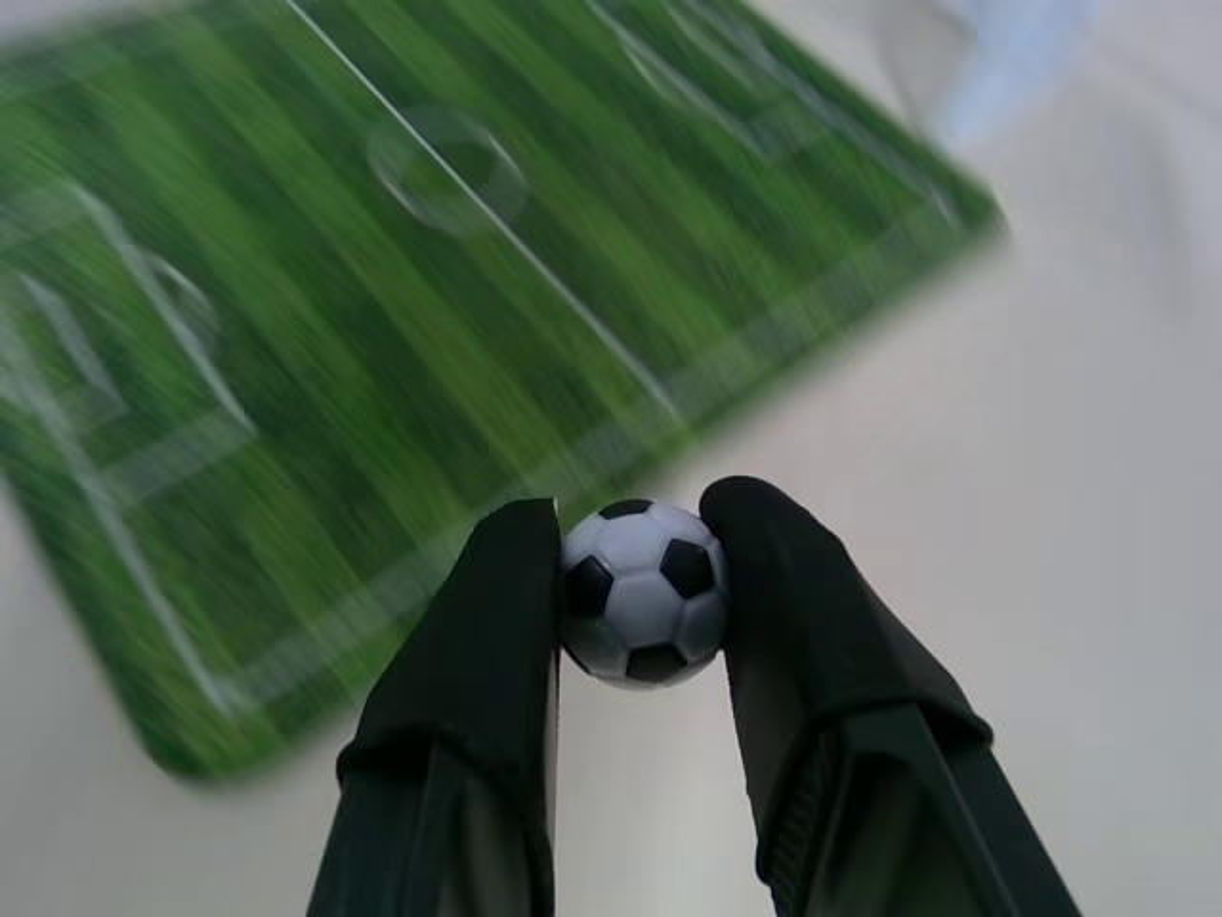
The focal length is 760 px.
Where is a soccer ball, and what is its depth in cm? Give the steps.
Pixel: (646, 591)
Edges: (645, 499), (645, 688)
Span in the image = 688 − 499 = 189 px
Actual span ≈ 2.1 cm
Distance from the camera = focal length × actual span / span in the image = 760 × 2.1 / 189 = 8.4 cm
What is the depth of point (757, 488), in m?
0.09
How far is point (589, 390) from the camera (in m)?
0.17
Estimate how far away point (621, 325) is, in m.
0.17
